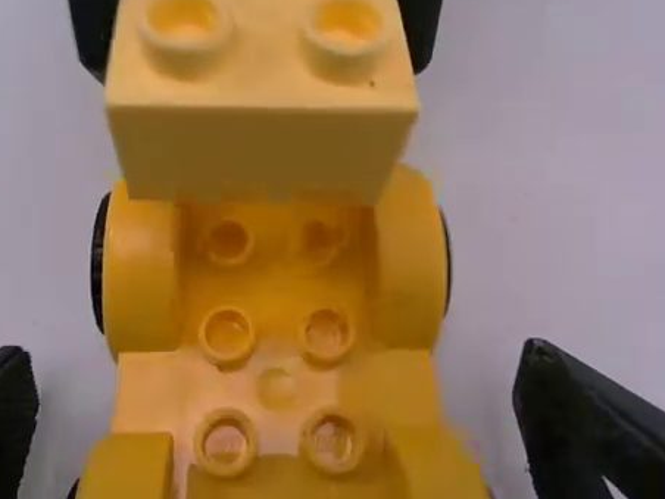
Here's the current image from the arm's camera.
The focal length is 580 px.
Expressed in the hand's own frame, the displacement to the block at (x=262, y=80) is 0.1 centimetres to the left, 5.5 centimetres up and 1.3 centimetres back.
